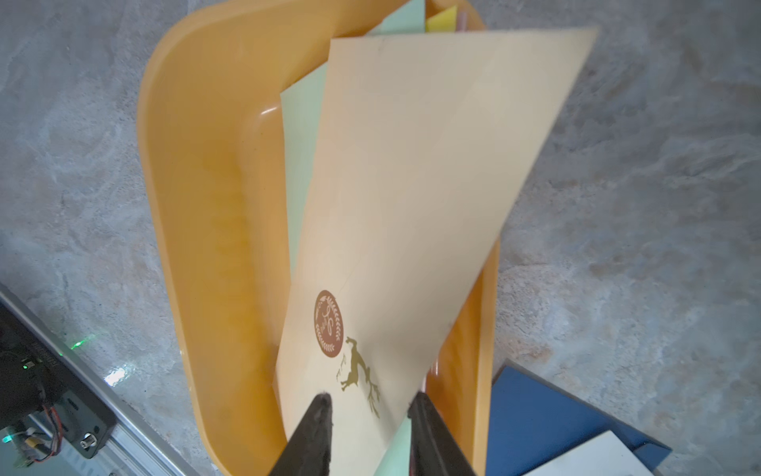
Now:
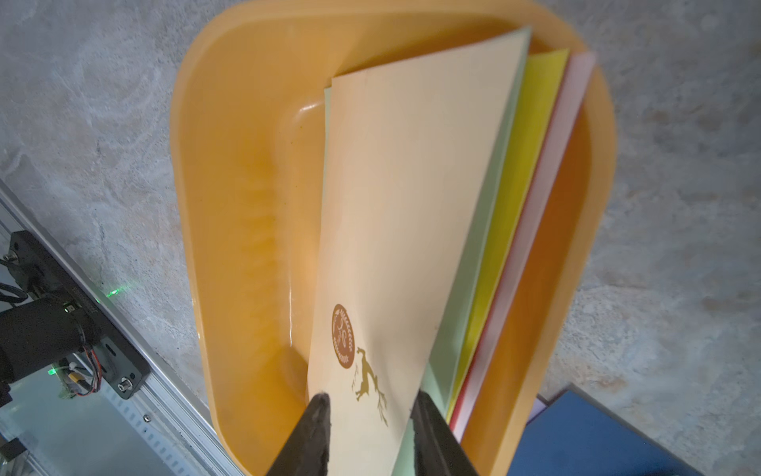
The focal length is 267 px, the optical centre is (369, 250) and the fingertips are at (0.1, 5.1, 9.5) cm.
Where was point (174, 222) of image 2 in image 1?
[137, 262]
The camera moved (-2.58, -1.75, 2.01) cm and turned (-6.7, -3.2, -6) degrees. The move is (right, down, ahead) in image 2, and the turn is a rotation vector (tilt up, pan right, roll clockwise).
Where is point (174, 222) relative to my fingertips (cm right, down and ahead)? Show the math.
In image 1: (137, 262)
Lens distortion: small, but non-square pixels can throw off triangulation
Depth by eye ≈ 22.8 cm
Right of the camera = (x - centre x) * depth / focal length = (174 - 369) * 22.8 / 267 = -16.7 cm
Down from the camera = (y - centre y) * depth / focal length = (222 - 250) * 22.8 / 267 = -2.4 cm
From the fingertips = (right, down, depth) - fingertips = (-16.7, -2.4, 22.8) - (0.1, 5.1, 9.5) = (-16.8, -7.5, 13.3) cm
Is that point where the fingertips would close? no
